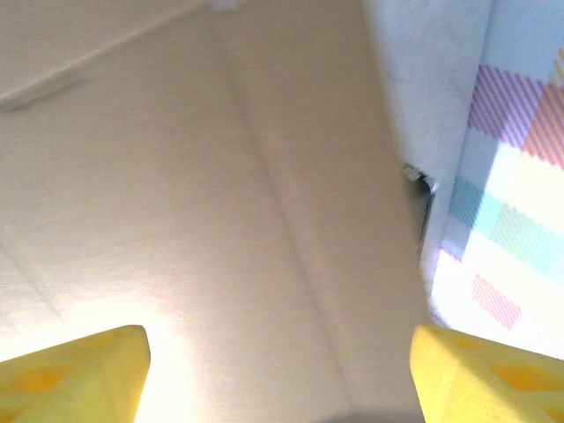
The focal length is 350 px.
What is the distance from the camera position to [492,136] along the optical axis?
1.481ft

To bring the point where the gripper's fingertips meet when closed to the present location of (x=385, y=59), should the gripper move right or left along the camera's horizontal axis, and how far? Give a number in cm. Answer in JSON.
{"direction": "right", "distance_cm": 10.9}

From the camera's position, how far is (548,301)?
1.624 feet

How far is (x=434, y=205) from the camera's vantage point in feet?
1.851

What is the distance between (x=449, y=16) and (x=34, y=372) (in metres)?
0.432

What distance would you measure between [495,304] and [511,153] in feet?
0.982

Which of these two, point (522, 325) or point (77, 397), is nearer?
point (77, 397)

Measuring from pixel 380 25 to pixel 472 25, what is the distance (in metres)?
0.130

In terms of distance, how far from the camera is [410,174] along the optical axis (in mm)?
417

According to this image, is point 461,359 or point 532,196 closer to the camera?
point 461,359

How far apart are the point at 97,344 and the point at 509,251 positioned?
58.7cm

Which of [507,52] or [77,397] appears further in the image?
[507,52]

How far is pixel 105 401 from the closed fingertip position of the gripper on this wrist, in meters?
0.043

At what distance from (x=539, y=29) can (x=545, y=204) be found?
0.205 m

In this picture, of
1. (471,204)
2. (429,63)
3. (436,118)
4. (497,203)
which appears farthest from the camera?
(471,204)

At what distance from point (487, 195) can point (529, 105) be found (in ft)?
0.493

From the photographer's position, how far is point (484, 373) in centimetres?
6.5

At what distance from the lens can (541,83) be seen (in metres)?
0.367

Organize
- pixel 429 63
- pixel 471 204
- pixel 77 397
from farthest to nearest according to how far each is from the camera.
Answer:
pixel 471 204, pixel 429 63, pixel 77 397

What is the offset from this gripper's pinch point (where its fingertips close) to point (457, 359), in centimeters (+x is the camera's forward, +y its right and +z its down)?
(-2.2, 3.7, -0.5)

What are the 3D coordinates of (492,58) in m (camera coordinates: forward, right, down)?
(0.402, 0.253, -0.181)

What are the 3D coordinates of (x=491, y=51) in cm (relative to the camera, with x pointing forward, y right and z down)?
(39.9, 25.0, -18.8)

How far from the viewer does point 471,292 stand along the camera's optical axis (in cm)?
64.7

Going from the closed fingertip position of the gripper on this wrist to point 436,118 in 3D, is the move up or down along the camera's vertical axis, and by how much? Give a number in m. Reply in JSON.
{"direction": "up", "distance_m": 0.155}

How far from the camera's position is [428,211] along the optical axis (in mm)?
431

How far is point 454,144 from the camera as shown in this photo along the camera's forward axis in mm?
488

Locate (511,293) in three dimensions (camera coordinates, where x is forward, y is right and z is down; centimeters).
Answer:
(55.5, 38.0, 13.0)
